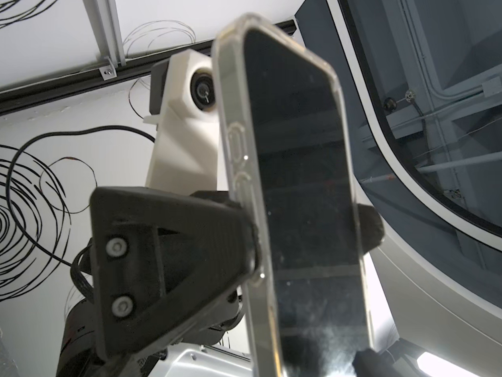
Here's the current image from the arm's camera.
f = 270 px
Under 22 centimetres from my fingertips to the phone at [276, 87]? Yes
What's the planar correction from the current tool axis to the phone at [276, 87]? Right: 1.0 centimetres, up: 8.2 centimetres
